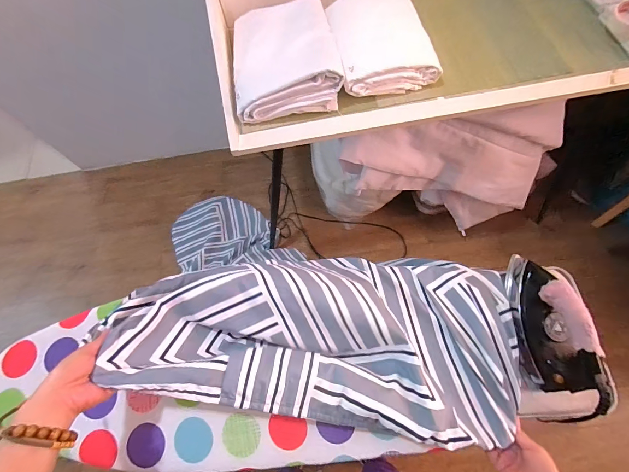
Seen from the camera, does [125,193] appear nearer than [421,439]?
No

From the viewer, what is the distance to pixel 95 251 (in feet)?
4.590

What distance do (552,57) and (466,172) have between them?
0.345 metres

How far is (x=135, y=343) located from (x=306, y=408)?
27.3 centimetres

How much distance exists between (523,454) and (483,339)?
0.162 m

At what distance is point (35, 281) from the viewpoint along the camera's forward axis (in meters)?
1.320

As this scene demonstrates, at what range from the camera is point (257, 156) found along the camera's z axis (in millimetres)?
1463

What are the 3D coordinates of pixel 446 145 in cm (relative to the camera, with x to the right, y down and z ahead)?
(37.8, -26.0, 88.9)

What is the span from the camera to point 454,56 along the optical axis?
2.315 ft

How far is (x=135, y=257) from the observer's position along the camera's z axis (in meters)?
1.396

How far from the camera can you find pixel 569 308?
48.2cm

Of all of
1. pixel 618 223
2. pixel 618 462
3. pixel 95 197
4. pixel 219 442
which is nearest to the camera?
pixel 219 442

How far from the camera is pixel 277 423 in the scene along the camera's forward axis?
0.511 metres

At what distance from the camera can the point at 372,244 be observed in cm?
136.2

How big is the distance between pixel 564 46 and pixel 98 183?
175.9cm

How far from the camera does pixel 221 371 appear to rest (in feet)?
1.464

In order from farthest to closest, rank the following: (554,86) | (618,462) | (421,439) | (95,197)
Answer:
(95,197)
(618,462)
(554,86)
(421,439)

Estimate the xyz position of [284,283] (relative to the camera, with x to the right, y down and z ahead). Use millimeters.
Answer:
(-51, 78, 520)

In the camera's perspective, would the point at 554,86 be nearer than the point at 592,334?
No

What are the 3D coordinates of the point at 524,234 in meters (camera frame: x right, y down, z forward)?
(0.797, -0.007, 1.182)

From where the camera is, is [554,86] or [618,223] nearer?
[554,86]

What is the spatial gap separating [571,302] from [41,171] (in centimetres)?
203.1

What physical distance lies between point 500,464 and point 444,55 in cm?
79.5
